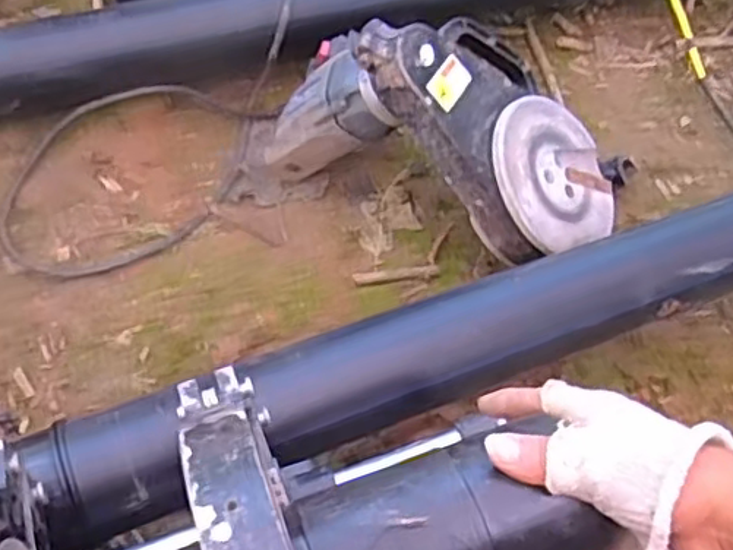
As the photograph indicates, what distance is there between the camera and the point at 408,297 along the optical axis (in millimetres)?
834

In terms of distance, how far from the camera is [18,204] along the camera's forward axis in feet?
2.74

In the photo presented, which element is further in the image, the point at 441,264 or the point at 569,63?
the point at 569,63

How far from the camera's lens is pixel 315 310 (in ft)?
2.65

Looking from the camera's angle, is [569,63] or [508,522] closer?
[508,522]

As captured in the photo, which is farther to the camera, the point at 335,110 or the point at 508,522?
the point at 335,110

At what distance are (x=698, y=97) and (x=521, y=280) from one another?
19.24 inches

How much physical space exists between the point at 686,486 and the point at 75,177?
67.7 cm

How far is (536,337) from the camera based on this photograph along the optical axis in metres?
0.68

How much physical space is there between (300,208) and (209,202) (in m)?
0.10

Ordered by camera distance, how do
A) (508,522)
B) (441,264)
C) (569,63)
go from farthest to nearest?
(569,63) → (441,264) → (508,522)

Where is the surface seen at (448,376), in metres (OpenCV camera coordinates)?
(0.066, 0.082, 0.666)

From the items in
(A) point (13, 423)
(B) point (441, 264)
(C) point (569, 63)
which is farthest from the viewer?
(C) point (569, 63)

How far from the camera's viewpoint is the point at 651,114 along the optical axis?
3.290 feet

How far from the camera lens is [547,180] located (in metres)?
0.79

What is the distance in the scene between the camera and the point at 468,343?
67.3 centimetres

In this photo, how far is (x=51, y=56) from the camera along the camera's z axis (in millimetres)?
862

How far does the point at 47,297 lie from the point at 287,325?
236mm

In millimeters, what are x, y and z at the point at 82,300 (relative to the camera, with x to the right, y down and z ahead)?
(-277, 25, 803)

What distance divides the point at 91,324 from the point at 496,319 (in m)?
0.39

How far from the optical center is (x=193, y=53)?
0.89 metres

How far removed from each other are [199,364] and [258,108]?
325 millimetres

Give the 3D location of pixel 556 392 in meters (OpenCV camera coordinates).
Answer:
(0.113, 0.070, 0.490)
